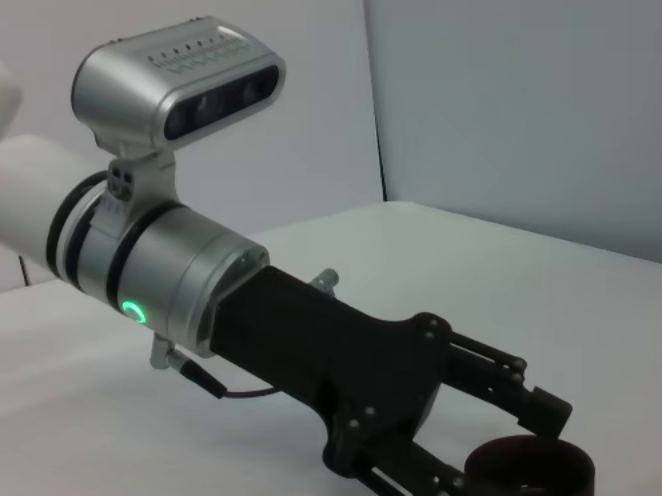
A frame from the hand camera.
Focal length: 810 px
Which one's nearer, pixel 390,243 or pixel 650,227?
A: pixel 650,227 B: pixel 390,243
A: pixel 650,227
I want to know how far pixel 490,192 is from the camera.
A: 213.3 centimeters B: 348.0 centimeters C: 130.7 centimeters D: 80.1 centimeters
D: 80.1 centimeters
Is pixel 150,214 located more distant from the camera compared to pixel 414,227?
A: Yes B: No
B: No
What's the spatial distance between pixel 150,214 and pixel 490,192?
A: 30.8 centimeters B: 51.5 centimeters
B: 51.5 centimeters
